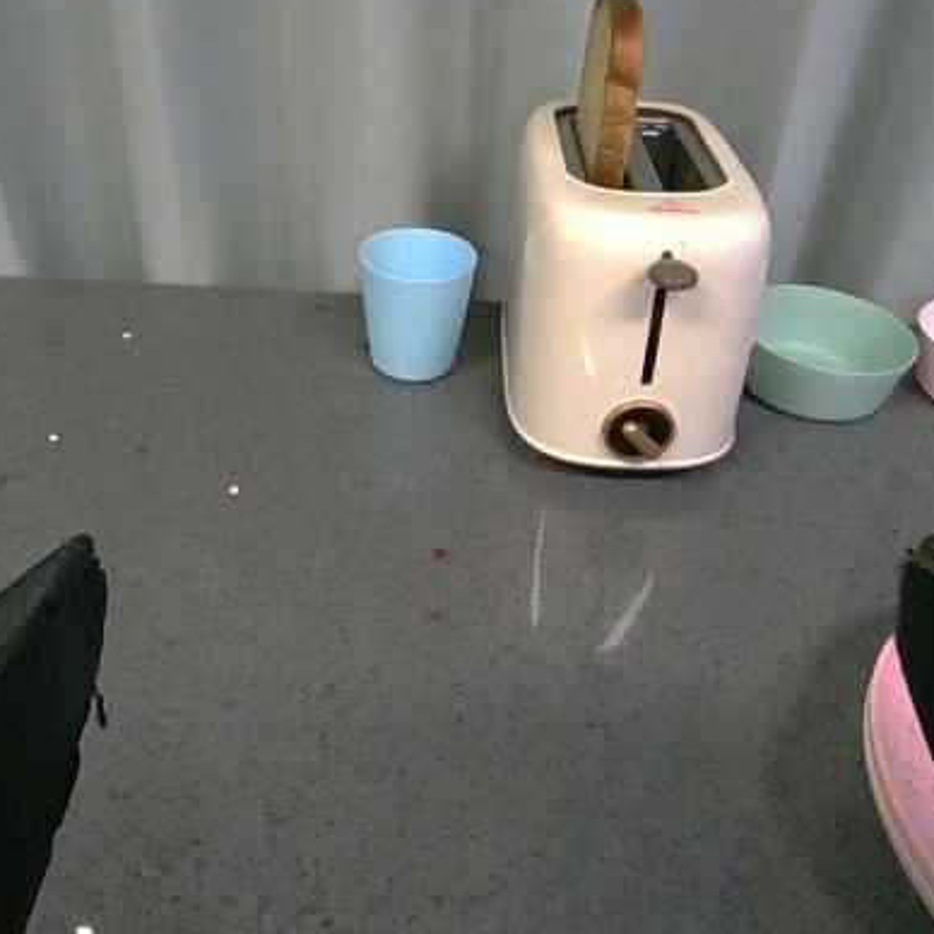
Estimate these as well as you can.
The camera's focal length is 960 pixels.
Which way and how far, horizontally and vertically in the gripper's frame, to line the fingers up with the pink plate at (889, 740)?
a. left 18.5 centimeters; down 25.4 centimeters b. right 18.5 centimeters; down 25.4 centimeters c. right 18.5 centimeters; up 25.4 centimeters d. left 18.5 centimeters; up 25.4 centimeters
b
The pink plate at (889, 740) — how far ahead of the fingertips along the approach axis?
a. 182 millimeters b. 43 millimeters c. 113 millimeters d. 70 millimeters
a
